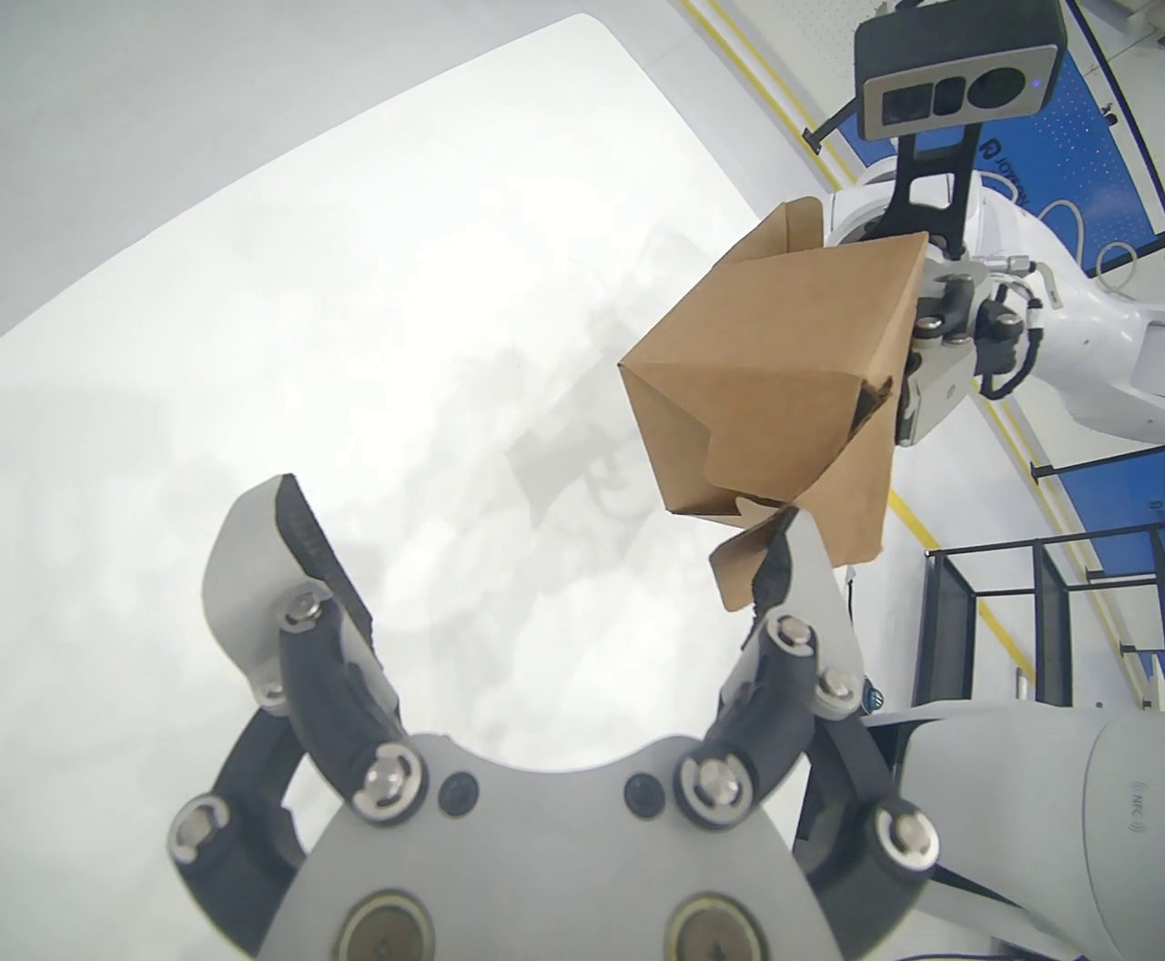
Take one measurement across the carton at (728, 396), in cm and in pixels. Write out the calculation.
Real span ~ 8.2 cm
Opposite edges: (624, 381), (895, 422)
Span in pixels = sqrt((895 - 624)**2 + (422 - 381)**2) = 274 px
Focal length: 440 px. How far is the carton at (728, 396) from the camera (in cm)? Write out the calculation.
Distance from the camera = focal length * real span / span in pixels = 440 * 8.2 / 274 = 13.2 cm
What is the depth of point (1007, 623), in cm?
201.9
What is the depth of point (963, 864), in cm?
37.6
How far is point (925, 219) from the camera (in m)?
0.206
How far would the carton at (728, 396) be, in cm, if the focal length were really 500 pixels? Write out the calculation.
Distance from the camera = focal length * real span / span in pixels = 500 * 8.2 / 274 = 15.0 cm
